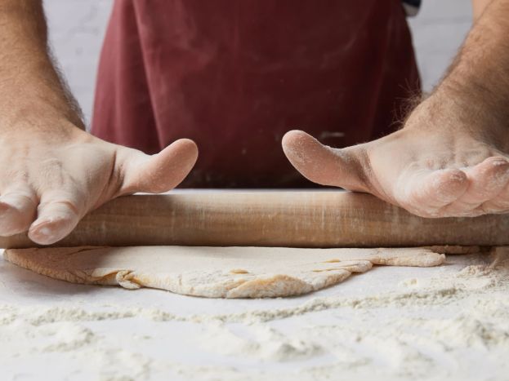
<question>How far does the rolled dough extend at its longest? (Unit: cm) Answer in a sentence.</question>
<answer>The overall length of the rolled dough works out to 27.0 cm.</answer>
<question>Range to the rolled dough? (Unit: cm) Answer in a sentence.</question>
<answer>The rolled dough is at a depth of 64.7 cm.</answer>
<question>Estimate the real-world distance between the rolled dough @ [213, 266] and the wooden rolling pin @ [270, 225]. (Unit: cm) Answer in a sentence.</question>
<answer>The distance separating the rolled dough @ [213, 266] and the wooden rolling pin @ [270, 225] is roughly 7.8 cm.</answer>
